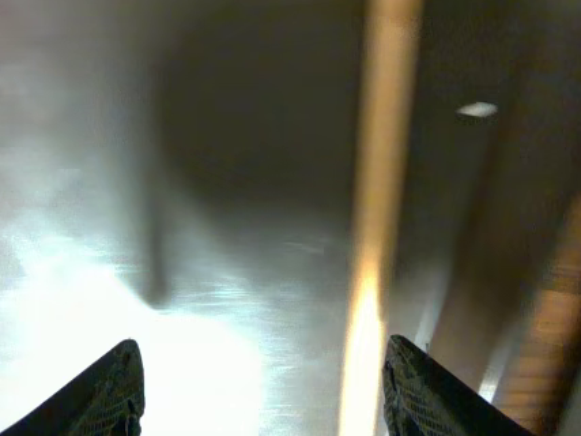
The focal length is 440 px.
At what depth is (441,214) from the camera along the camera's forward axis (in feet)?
0.36

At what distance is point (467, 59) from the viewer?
100mm

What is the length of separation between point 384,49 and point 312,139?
0.02m

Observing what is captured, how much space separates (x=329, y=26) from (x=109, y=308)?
0.275 ft

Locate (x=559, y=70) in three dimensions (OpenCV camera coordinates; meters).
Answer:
(0.060, -0.033, 0.103)

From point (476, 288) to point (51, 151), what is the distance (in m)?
0.11

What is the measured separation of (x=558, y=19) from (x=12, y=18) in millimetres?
116

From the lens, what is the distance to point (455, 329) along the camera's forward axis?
0.394ft

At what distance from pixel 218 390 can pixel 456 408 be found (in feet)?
0.23

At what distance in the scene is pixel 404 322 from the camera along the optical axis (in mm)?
118

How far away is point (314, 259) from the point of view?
4.33 inches

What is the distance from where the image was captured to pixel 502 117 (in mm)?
105

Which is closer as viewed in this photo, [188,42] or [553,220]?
[188,42]

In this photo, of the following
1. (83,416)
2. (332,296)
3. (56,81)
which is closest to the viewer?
(83,416)

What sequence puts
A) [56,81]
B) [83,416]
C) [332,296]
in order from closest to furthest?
[83,416]
[56,81]
[332,296]

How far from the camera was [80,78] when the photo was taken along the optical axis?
91 mm

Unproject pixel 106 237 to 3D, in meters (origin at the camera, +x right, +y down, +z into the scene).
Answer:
(-0.044, 0.005, 0.102)

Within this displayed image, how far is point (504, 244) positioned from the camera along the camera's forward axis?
114mm

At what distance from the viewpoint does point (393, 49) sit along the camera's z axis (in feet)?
0.32

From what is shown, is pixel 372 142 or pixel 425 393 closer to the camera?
pixel 425 393

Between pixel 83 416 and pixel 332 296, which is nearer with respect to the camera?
pixel 83 416

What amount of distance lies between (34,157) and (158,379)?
0.06m

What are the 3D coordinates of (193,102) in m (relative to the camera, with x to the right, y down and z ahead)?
(-0.021, -0.025, 0.096)
